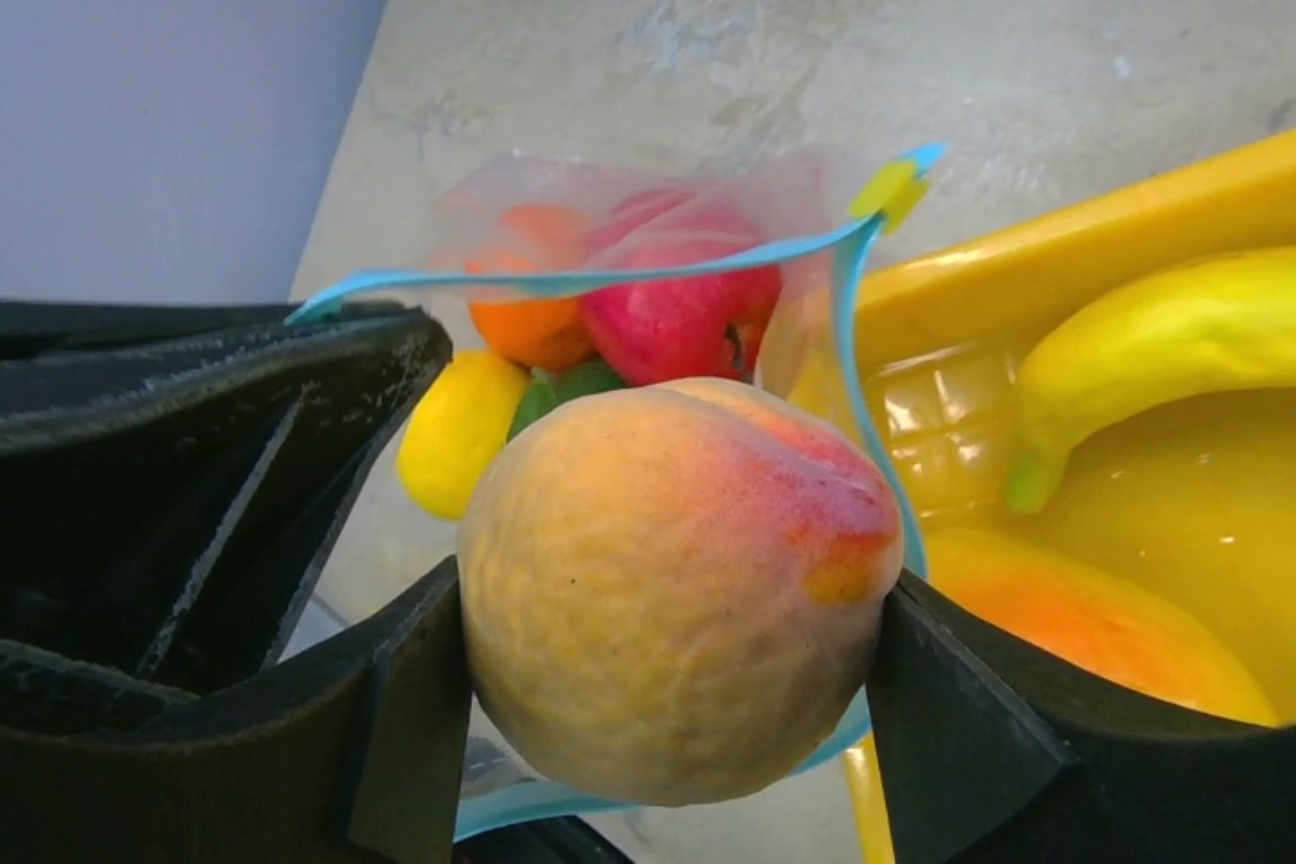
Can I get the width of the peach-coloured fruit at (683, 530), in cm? 6.5 cm
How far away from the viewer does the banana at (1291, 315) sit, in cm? 19.1 cm
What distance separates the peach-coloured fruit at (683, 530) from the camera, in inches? 4.2 in
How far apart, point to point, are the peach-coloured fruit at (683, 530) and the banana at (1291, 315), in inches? 7.0 in
